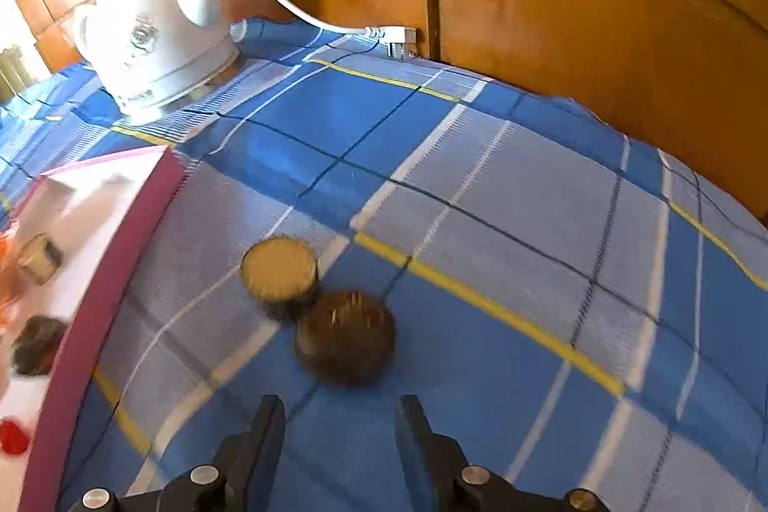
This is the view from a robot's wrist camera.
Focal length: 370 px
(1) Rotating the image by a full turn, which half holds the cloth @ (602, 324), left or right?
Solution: right
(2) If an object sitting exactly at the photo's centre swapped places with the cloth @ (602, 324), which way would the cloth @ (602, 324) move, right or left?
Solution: left
